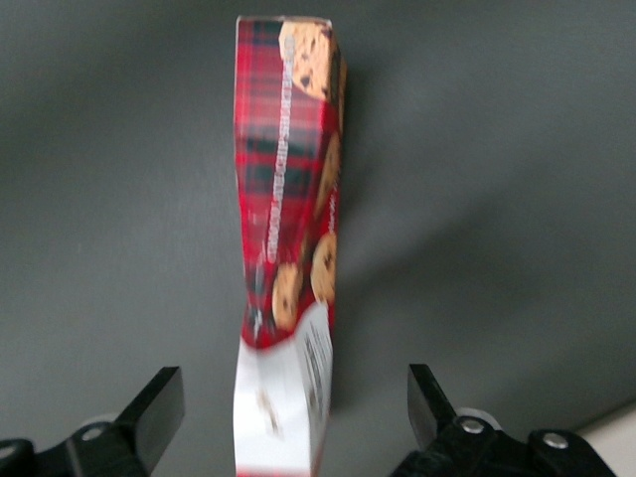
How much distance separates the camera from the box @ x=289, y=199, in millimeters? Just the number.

172

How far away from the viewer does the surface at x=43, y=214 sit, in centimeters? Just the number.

27.1

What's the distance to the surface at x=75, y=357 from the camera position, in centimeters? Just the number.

28.9

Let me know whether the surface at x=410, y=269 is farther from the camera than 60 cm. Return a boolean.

false

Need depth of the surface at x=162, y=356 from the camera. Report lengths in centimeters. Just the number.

28.6

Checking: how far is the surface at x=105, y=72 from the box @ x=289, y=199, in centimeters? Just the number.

17.6

